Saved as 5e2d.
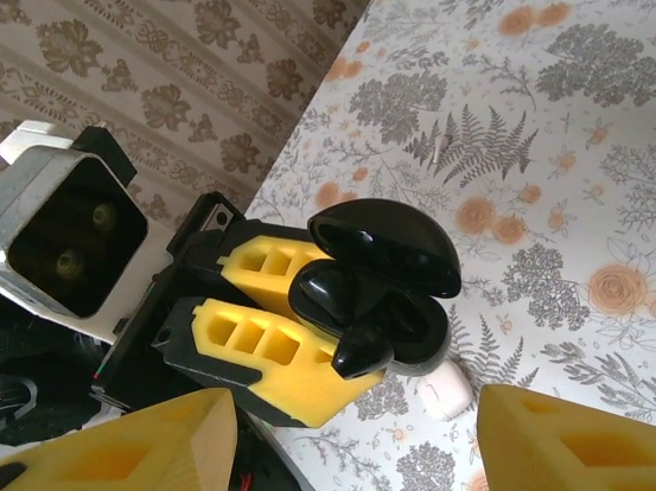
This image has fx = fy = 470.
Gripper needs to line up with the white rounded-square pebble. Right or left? right
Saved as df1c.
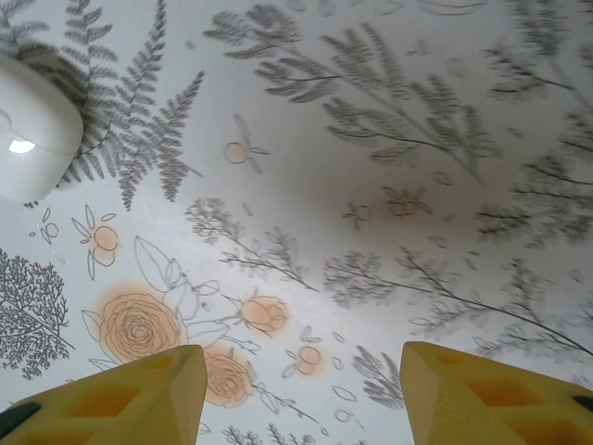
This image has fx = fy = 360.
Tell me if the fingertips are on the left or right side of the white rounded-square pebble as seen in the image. right
